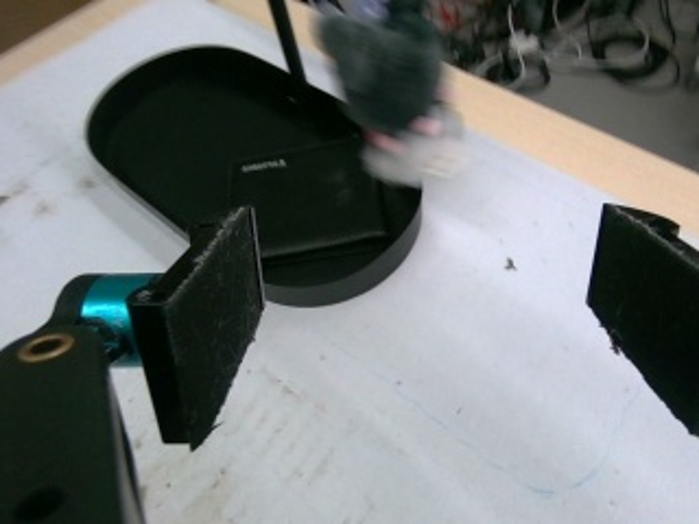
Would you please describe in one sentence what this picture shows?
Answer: Two black gripper jaws face a white-covered table holding a rounded black tray with a flat black item inside, next to a blurry dark grey and pink object, with cables in the background.
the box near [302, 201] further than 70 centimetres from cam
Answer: nope
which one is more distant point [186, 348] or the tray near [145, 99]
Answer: the tray near [145, 99]
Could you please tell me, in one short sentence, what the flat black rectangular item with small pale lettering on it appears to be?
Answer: It appears to be a black wallet.
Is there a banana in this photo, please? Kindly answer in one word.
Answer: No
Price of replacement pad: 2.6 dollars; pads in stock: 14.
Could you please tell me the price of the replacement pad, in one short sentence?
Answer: The replacement pad costs 2.6 dollars.
